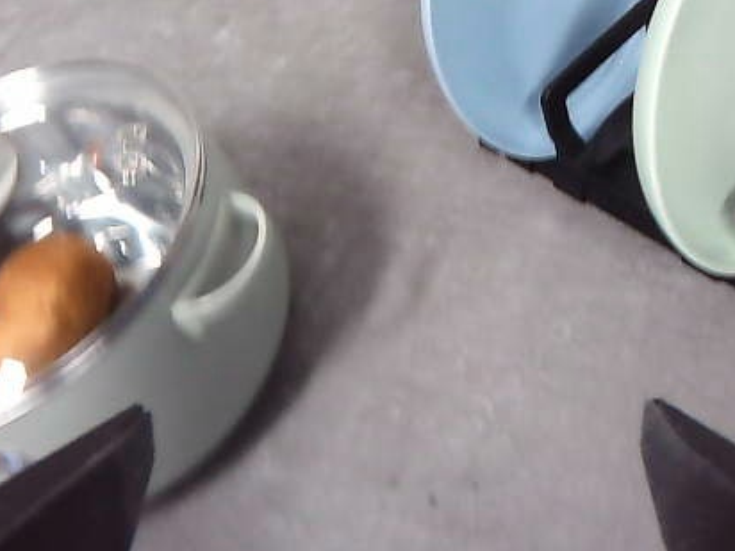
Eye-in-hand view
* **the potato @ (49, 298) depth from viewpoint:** 457 mm
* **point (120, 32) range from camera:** 779 mm
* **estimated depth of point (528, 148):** 489 mm
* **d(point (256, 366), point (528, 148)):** 209 mm
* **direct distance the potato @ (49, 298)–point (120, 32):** 410 mm
